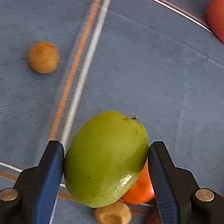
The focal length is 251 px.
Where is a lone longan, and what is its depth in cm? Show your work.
Location: (42, 57)
Edge pixels: (41, 41), (45, 74)
Apparent size = √((45 - 41)² + (74 - 41)²) = 33 px
True size ≈ 2.6 cm
Distance from the camera = focal length · true size / apparent size = 251 · 2.6 / 33 = 19.8 cm
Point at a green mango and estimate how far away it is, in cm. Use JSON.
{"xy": [105, 158], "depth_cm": 10.5}
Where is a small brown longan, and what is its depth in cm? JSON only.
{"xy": [113, 215], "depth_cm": 16.2}
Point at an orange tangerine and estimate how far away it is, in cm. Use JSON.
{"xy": [141, 188], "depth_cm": 16.8}
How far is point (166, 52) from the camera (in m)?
0.255
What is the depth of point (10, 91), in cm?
18.8
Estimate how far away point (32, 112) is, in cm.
18.8
